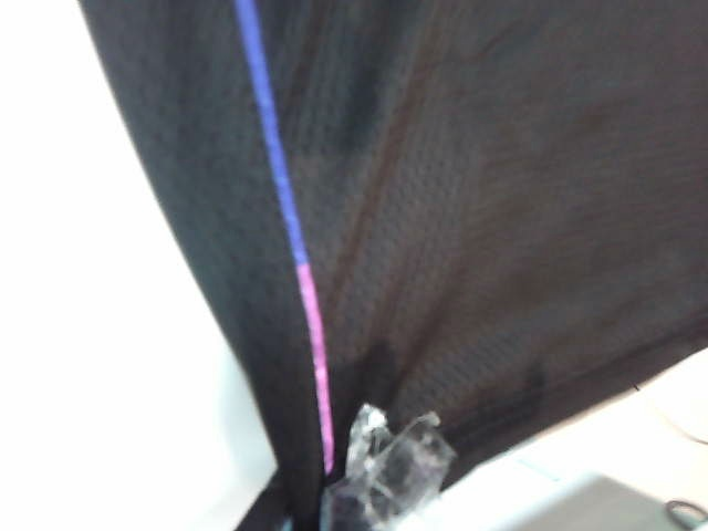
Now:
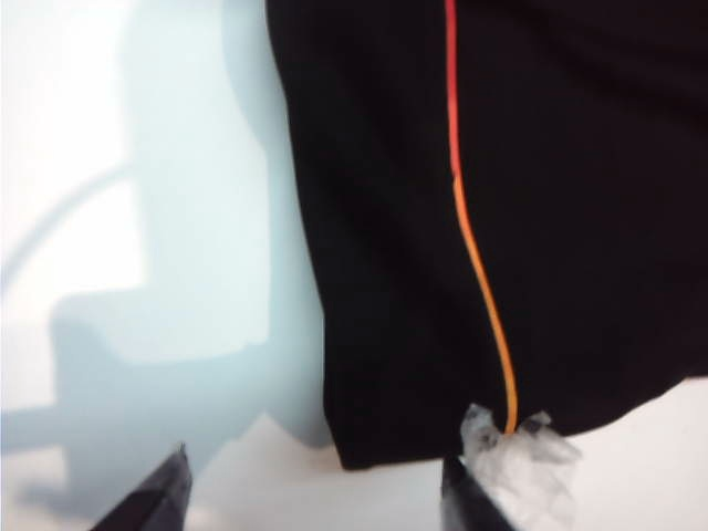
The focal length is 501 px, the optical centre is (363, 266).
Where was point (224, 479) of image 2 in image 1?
out of view
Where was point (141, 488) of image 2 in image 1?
on the gripper
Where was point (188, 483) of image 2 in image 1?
on the gripper
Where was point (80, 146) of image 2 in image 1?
out of view
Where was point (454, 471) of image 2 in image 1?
on the gripper
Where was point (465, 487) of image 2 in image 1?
on the gripper
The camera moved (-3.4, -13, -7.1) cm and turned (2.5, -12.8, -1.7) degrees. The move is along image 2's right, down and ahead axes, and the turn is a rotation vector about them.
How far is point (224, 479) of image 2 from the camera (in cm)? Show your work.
Same point in image 1: out of view, so can't triangulate
Depth ~ 14.9 cm
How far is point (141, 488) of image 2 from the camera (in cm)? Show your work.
Same point in image 1: it moves with the camera, so can't triangulate
Depth ~ 8.3 cm
